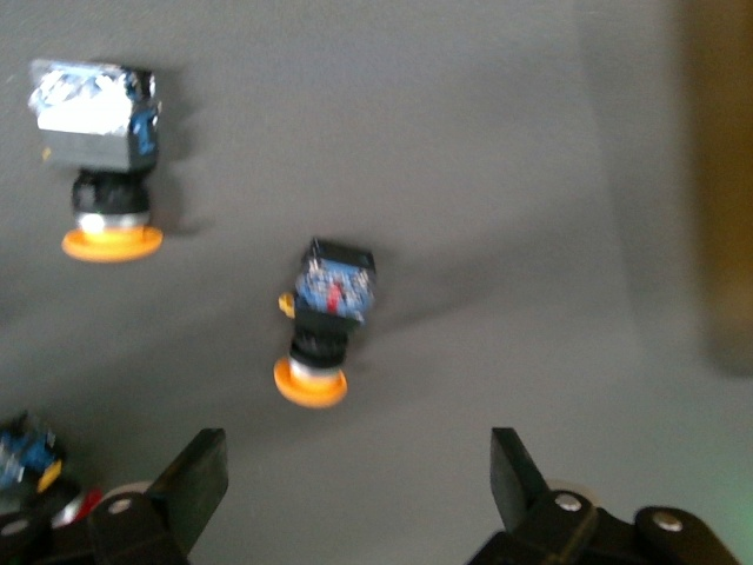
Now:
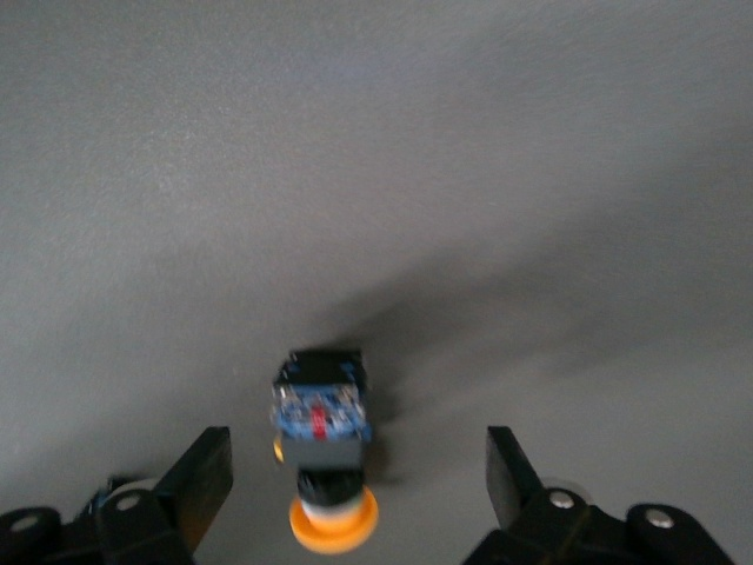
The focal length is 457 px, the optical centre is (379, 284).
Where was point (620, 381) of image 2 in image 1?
[409, 147]
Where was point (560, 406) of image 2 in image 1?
[353, 168]
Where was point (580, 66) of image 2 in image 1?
out of view
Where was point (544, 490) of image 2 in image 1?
on the gripper
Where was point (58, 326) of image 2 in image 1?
out of view
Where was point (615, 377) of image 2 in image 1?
[405, 141]
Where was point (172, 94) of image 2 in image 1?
out of view
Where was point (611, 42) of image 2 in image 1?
out of view
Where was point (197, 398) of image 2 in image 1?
out of view
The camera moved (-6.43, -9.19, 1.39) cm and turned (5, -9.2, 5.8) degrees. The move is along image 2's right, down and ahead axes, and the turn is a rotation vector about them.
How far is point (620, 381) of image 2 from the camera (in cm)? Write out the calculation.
In image 1: (409, 147)
Lens distortion: small
Without the rotation = (409, 147) rotated by (-5, 9.2, -5.8) degrees = (470, 181)
Parallax in y = 181 - 381 = -200 px
Pixels from centre = 181 - 284 = -103 px
Depth = (focal length · move down - pixels from centre · move ahead) / parallax = (457 · (-9.19) - (-103) · 1.39) / (-200) = (-4199.83 - (-143.17)) / (-200) = -4056.66 / (-200) = 20.3 cm
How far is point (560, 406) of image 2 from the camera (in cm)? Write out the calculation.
In image 1: (353, 168)
Lens distortion: small
Without the rotation = (353, 168) rotated by (-5, 9.2, -5.8) degrees = (417, 209)
Parallax in y = 209 - 406 = -197 px
Pixels from centre = 209 - 284 = -75 px
Depth = (focal length · move down - pixels from centre · move ahead) / parallax = (457 · (-9.19) - (-75) · 1.39) / (-197) = (-4199.83 - (-104.25)) / (-197) = -4095.58 / (-197) = 20.8 cm
